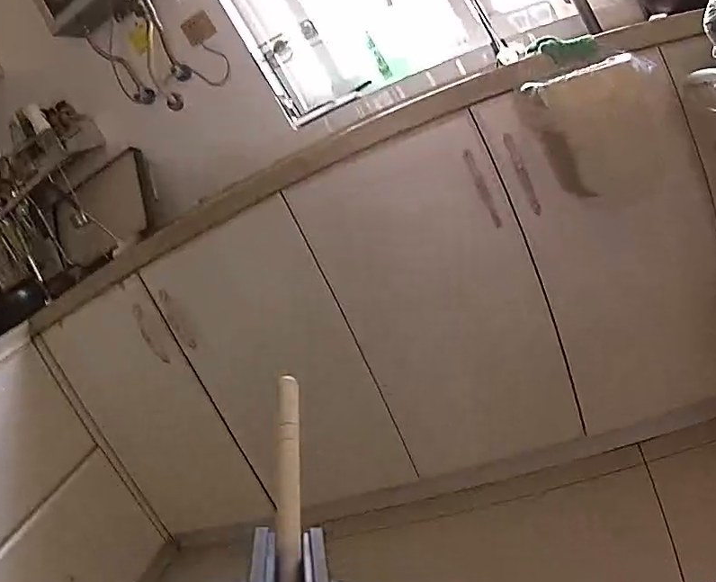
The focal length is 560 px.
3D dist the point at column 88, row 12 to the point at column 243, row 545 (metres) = 1.60
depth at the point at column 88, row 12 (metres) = 1.36
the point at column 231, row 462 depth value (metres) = 1.24
